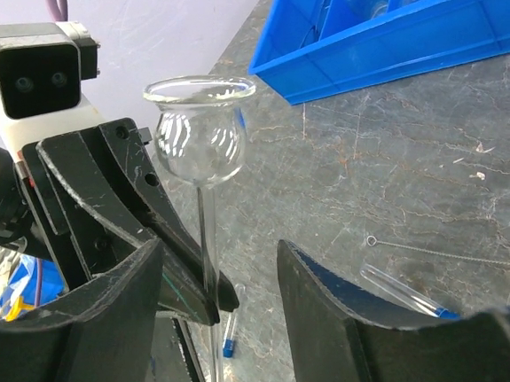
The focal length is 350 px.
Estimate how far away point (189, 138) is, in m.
0.107
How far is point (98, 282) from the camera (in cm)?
9.7
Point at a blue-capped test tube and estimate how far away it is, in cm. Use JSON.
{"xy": [229, 346], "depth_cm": 39.8}
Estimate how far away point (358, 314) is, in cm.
7.1
